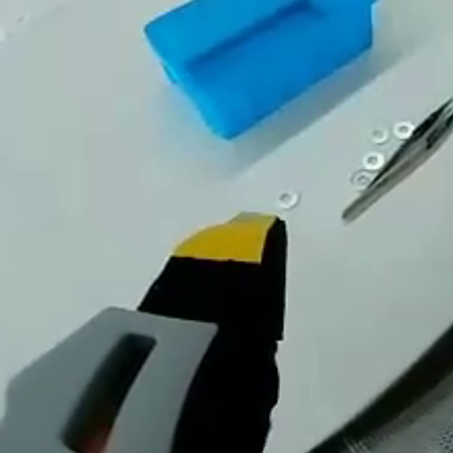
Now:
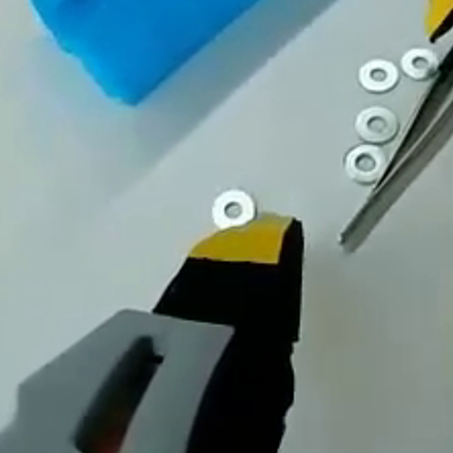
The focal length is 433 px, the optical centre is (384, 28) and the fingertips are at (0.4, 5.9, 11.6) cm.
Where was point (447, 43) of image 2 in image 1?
[423, 118]
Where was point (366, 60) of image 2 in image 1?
[372, 125]
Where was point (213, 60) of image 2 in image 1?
[280, 119]
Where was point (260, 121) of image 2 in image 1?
[306, 154]
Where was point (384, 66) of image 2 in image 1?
[382, 130]
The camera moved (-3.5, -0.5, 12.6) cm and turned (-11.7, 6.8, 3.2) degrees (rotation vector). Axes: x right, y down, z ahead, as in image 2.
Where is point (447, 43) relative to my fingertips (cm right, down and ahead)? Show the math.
In image 1: (423, 118)
Lens distortion: small
Without the rotation = (423, 118) rotated by (11.7, -6.8, -3.2) degrees = (373, 27)
Shift in x = 373 - 447 = -74 px
Pixels from centre = 373 - 384 = -11 px
Depth = (focal length × move right - pixels from centre × move ahead) / shift = (433 × (-3.5) - (-11) × 12.6) / (-74) = (-1515.5 - (-138.6)) / (-74) = -1376.9 / (-74) = 18.6 cm
Right of the camera = (x - centre x) × depth / focal length = (447 - 384) × 18.6 / 433 = 2.7 cm
Down from the camera = (y - centre y) × depth / focal length = (43 - 28) × 18.6 / 433 = 0.6 cm
From the fingertips = (right, down, depth) - fingertips = (2.7, 0.6, 18.6) - (0.4, 5.9, 11.6) = (2.3, -5.3, 7.0) cm
If I closed now, would that point be between the fingertips? no
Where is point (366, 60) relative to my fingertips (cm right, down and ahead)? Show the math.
In image 1: (372, 125)
Lens distortion: small
Without the rotation = (372, 125) rotated by (11.7, -6.8, -3.2) degrees = (324, 37)
Shift in x = 324 - 366 = -42 px
Pixels from centre = 324 - 384 = -60 px
Depth = (focal length × move right - pixels from centre × move ahead) / shift = (433 × (-3.5) - (-60) × 12.6) / (-42) = (-1515.5 - (-756)) / (-42) = -759.5 / (-42) = 18.1 cm
Right of the camera = (x - centre x) × depth / focal length = (366 - 384) × 18.1 / 433 = -0.8 cm
Down from the camera = (y - centre y) × depth / focal length = (60 - 28) × 18.1 / 433 = 1.3 cm
From the fingertips = (right, down, depth) - fingertips = (-0.8, 1.3, 18.1) - (0.4, 5.9, 11.6) = (-1.2, -4.6, 6.5) cm
If I closed now, would that point be between the fingertips? no
